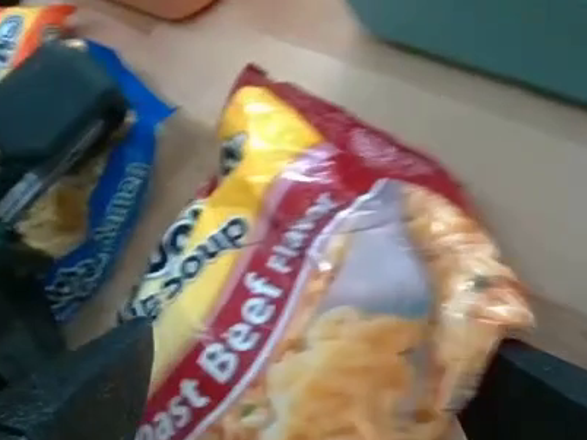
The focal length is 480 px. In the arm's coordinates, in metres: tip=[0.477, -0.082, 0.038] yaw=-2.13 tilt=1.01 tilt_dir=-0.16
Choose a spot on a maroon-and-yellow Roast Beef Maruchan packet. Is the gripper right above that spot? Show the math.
Maroon-and-yellow Roast Beef Maruchan packet: at (338, 294)
Where the gripper would land: (308, 340)
Gap right in the image: about 0.013 m
Gap up in the image: about 0.004 m
Image right, in the arm's axes = (cos(yaw), sin(yaw)) = (cos(-2.13), sin(-2.13)) = (-0.531, -0.848)
Image up, in the arm's axes = (-sin(yaw), cos(yaw)) = (0.848, -0.531)
Move = gap right * image right + gap up * image up = 0.013 * (-0.531, -0.848) + 0.004 * (0.848, -0.531) = (-0.004, -0.013) m
Goal = tip + move = (0.477, -0.082) + (-0.004, -0.013) = (0.473, -0.095) m
Length of the move = sqrt((-0.004)^2 + (-0.013)^2) = 0.014 m
Lined up (within 0.02 m)? 0.014 < 0.02, so yes
